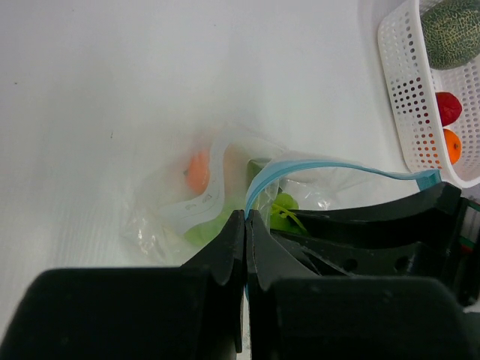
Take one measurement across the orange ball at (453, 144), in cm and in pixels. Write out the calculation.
Real span: about 5.5 cm
Endpoints: (450, 130), (457, 160)
Apparent span = sqrt((457 - 450)^2 + (160 - 130)^2) = 31 px
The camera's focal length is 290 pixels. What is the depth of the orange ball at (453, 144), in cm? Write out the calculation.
Distance from the camera = focal length * real span / apparent span = 290 * 5.5 / 31 = 51.5 cm
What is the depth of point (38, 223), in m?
0.252
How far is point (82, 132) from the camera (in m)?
0.274
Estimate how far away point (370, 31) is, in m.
0.518
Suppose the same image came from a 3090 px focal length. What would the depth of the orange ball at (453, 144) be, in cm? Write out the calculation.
Distance from the camera = focal length * real span / apparent span = 3090 * 5.5 / 31 = 548.2 cm
